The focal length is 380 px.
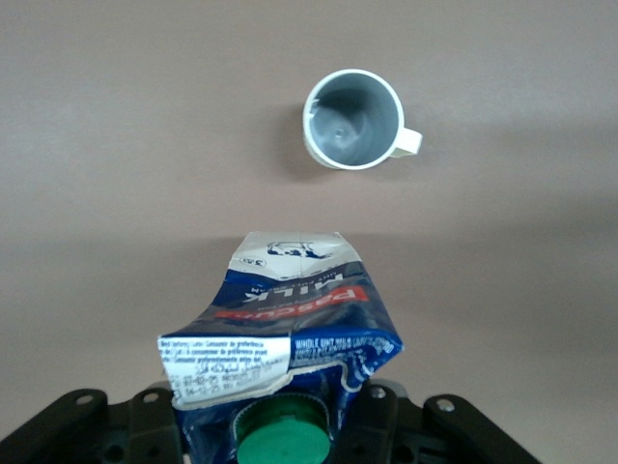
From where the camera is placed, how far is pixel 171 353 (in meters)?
0.101

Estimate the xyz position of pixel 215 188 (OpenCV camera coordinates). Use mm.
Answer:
(-103, -52, 401)

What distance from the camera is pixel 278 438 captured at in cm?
10.8

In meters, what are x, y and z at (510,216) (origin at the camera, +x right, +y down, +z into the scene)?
(0.227, -0.023, 0.427)

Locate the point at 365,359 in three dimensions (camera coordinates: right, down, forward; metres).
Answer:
(0.016, 0.036, 0.110)

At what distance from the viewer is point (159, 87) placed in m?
0.382

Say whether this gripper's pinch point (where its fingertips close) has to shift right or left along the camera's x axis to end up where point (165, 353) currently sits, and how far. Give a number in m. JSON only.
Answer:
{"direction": "left", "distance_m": 0.029}

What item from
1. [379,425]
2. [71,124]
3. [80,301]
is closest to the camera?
[379,425]

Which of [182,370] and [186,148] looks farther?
[186,148]

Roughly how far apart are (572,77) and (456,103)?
0.133 metres

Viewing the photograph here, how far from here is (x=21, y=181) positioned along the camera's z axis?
38.7cm

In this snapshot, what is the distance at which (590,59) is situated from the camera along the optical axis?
1.332 ft

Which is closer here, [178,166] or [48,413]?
[48,413]

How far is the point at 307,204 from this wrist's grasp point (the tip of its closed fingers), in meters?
0.264

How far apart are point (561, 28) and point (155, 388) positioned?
1.652 ft

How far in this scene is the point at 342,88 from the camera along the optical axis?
1.105ft

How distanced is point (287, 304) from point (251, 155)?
290mm

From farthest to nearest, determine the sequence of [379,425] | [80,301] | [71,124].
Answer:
[80,301]
[71,124]
[379,425]

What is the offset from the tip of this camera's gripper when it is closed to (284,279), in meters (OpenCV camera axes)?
(-0.002, -0.043, 0.002)

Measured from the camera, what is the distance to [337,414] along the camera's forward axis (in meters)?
0.115

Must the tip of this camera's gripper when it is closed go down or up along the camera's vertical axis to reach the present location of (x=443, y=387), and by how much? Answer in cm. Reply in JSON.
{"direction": "down", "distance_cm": 12.1}

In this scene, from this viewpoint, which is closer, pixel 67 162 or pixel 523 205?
pixel 67 162

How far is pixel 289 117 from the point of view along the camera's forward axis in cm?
39.5

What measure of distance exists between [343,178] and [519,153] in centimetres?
20.1

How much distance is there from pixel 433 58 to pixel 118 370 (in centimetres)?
49.0

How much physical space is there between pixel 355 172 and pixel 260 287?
0.276 metres

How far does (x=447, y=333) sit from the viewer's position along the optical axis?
44.3 centimetres
